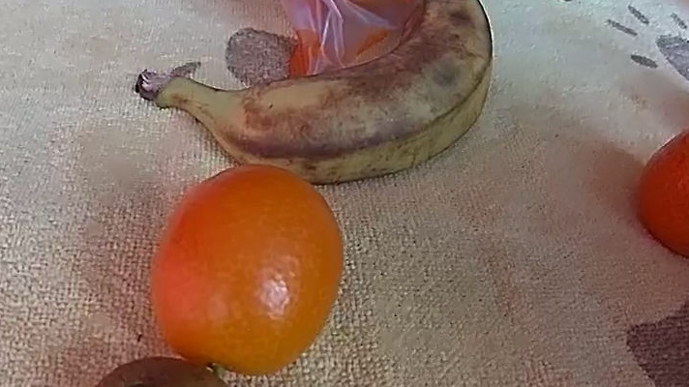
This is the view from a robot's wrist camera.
How wide does the hand have to open to take the small orange at 249,257 in inches? Return JSON.
Answer:
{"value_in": 1.3}
